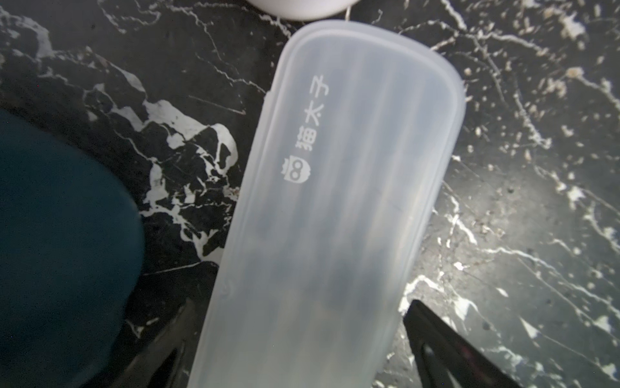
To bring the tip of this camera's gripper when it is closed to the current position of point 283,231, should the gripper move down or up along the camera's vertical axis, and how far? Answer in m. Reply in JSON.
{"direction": "up", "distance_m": 0.032}

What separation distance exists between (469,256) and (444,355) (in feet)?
0.15

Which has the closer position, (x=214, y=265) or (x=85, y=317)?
(x=85, y=317)

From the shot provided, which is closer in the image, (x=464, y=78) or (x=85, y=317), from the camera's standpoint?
(x=85, y=317)

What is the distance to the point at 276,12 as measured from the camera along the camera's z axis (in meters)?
0.09

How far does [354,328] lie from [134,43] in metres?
0.17

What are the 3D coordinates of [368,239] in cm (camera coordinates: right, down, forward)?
(3.0, 2.2, 10.0)

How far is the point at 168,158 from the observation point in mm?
106

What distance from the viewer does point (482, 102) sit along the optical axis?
0.10m

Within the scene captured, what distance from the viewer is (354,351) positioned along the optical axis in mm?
106

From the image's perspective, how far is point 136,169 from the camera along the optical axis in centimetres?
10.7

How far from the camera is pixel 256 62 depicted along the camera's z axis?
102 millimetres

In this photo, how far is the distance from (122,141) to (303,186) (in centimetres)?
9.2

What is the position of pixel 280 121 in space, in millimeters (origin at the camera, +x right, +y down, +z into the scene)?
(-11, -29, 99)

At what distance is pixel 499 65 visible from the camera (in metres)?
0.10

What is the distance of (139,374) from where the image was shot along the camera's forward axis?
60mm

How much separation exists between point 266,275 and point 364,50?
10.5cm

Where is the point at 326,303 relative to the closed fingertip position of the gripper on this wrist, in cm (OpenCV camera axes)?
(1.1, 0.1, 0.8)

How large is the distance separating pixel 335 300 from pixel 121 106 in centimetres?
13.7

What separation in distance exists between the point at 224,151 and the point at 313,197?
0.157ft

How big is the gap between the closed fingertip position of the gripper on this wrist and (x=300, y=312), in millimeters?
10

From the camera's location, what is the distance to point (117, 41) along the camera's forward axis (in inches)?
4.12

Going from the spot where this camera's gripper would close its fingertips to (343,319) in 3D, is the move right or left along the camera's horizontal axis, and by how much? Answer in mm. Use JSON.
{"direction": "right", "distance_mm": 19}

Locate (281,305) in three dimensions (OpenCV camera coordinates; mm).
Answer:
(-11, 52, 104)

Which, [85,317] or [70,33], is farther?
[70,33]
